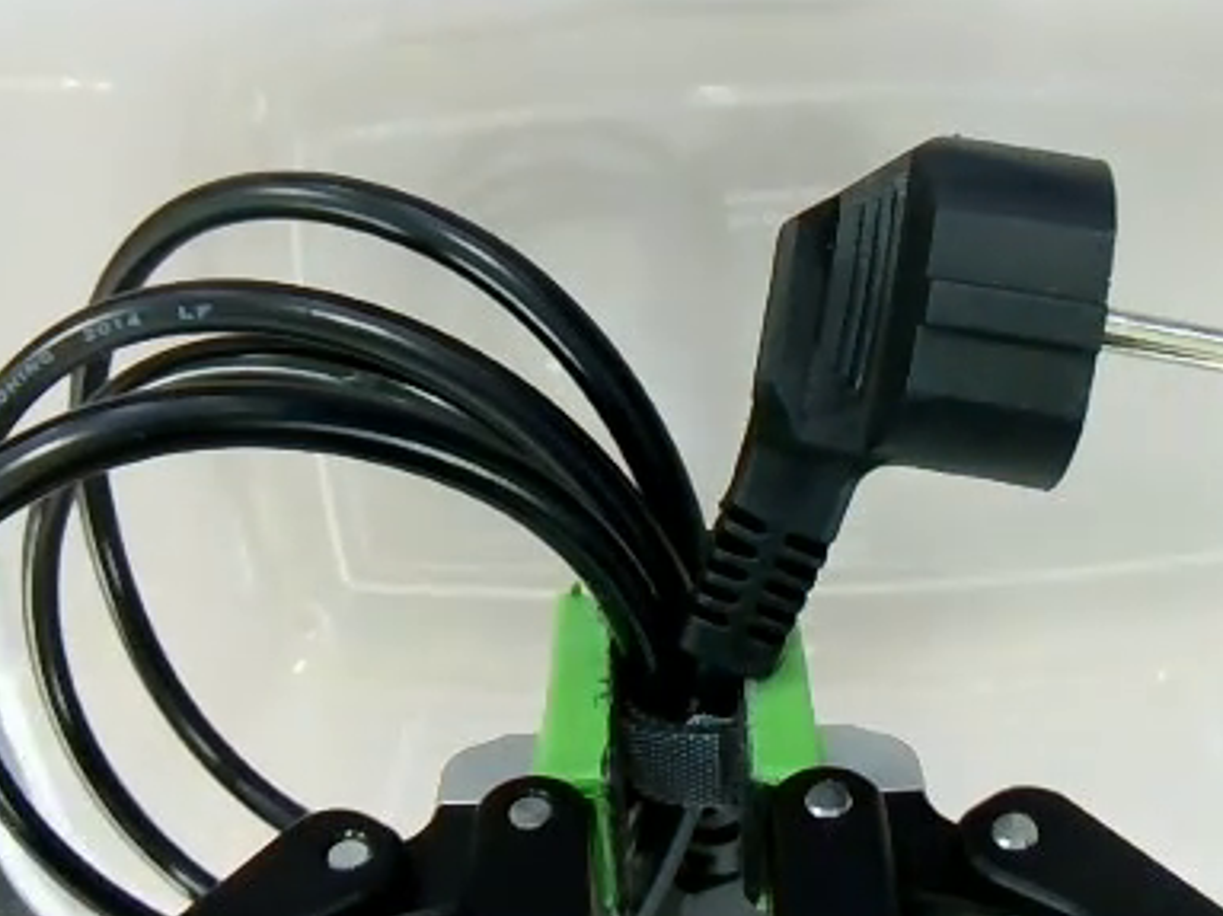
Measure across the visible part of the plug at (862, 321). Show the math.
Actual span ~ 3.0 cm
Edges: (798, 219), (957, 473)
Span in the image = sqrt((957 - 798)**2 + (473 - 219)**2) = 300 px
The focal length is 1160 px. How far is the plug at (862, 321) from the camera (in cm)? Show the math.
Distance = focal length * actual span / span in the image = 1160 * 3.0 / 300 = 11.6 cm
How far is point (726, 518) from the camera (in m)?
0.123
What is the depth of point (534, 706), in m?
0.298
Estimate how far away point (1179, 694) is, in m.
0.276
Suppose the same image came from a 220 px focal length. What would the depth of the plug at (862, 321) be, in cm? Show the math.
Distance = focal length * actual span / span in the image = 220 * 3.0 / 300 = 2.2 cm
